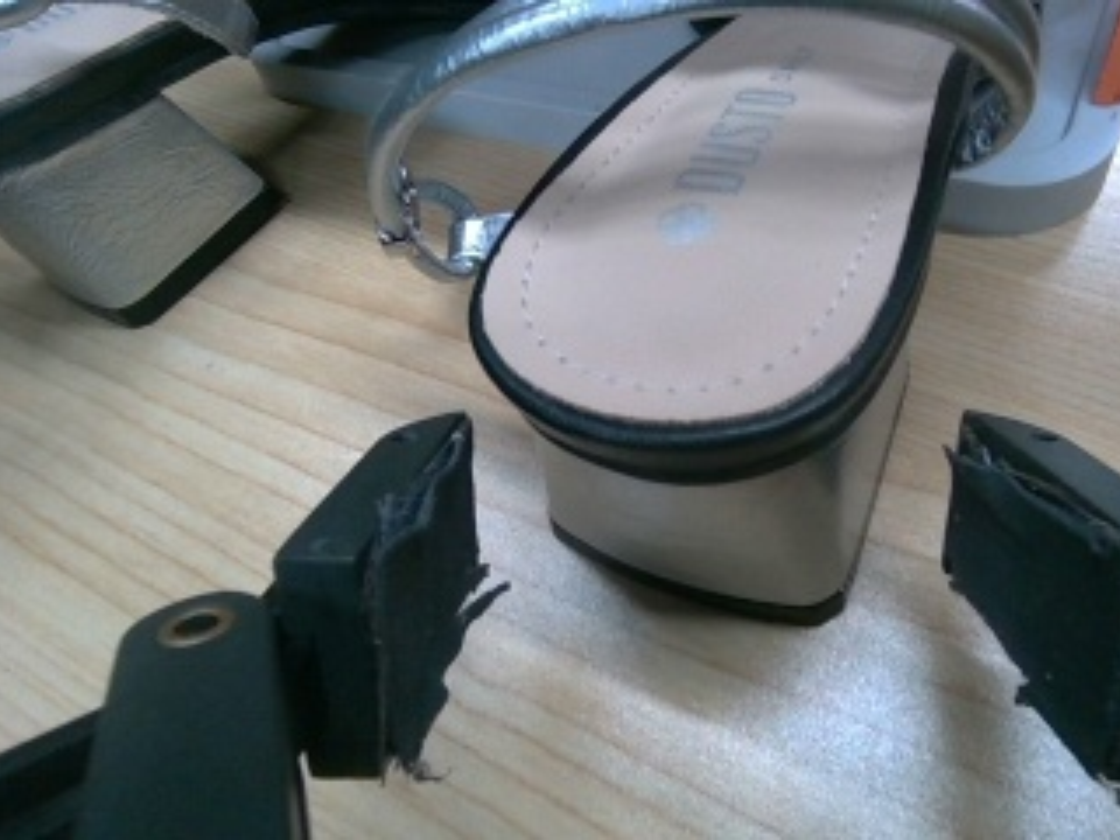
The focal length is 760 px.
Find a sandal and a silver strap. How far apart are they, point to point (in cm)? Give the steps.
Sandal: pixel (701, 271), depth ≈ 8.8 cm
Silver strap: pixel (999, 36), depth ≈ 8.5 cm
Offset across the image ≈ 4.3 cm
Depth offset = 8.8 − 8.5 = 0.3 cm
Distance = √(offset across the image² + depth offset²) = √(4.3² + 0.3²) = 4.3 cm
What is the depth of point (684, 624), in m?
0.12
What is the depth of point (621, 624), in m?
0.12
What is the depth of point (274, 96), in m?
0.23
